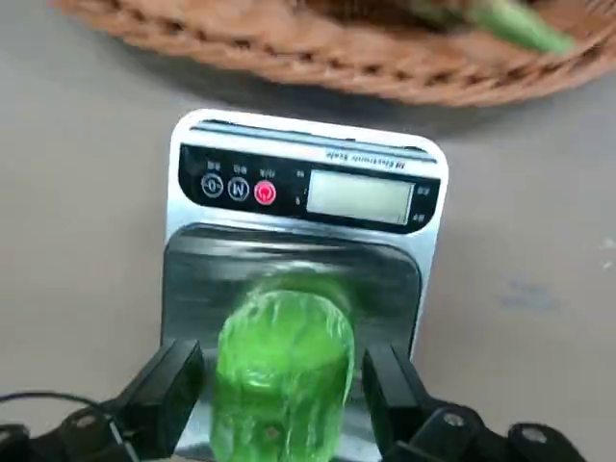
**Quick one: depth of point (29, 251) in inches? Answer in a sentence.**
I'd say 9.1 inches.

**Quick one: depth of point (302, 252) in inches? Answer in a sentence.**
I'd say 7.9 inches.

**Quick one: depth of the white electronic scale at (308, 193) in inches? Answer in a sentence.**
I'd say 7.8 inches.

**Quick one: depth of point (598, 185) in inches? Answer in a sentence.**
I'd say 8.3 inches.

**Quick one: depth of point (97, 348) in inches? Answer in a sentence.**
I'd say 9.5 inches.

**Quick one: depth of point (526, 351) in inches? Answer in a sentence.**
I'd say 9.1 inches.

